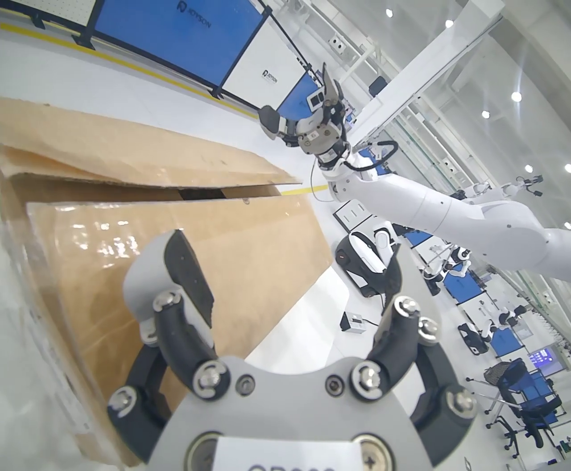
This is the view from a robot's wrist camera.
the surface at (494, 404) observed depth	2.89 metres
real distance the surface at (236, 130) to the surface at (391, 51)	6.05 metres
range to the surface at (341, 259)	2.24 metres
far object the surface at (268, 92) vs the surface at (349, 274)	the surface at (268, 92)
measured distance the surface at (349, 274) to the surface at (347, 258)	0.18 metres
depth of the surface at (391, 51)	5.60 metres
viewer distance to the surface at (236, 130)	2.48 metres
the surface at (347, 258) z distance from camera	2.19 metres
